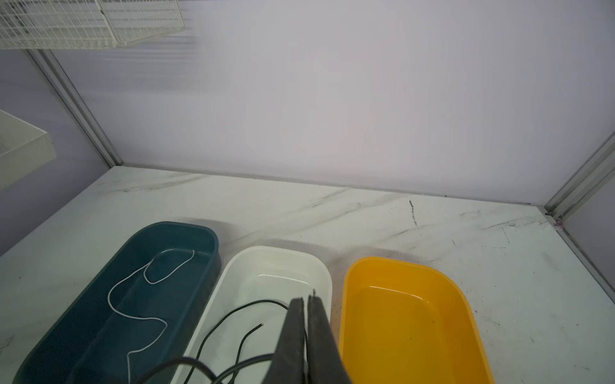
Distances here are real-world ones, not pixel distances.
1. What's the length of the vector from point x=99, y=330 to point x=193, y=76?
45.6 cm.
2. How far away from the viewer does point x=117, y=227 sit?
47.5 cm.
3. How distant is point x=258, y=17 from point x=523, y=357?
63.5 cm.
